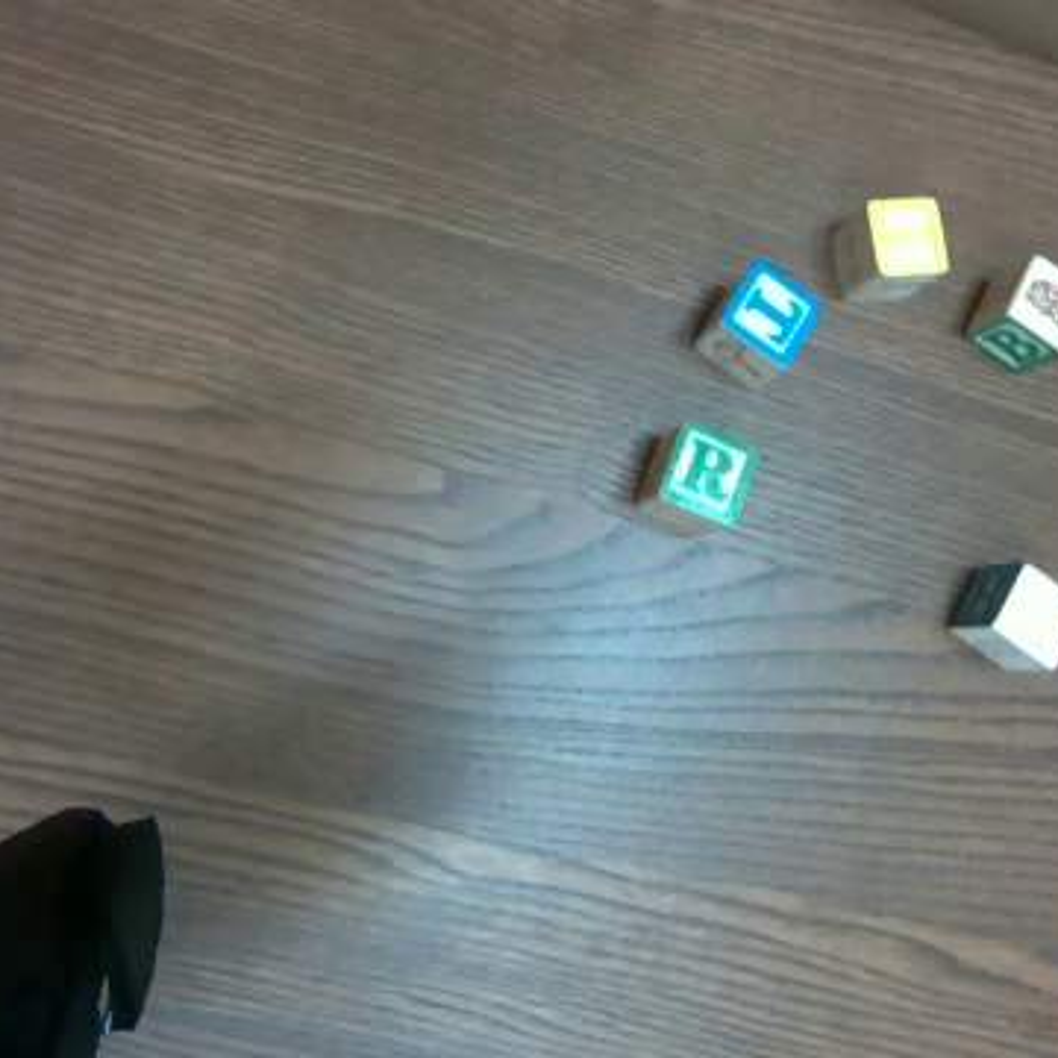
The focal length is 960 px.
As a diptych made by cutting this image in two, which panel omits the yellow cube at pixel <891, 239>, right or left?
left

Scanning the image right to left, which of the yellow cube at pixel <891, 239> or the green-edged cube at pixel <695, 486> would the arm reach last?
the green-edged cube

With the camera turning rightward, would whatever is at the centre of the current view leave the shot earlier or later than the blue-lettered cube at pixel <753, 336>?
earlier

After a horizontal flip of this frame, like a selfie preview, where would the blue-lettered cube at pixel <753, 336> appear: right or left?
left

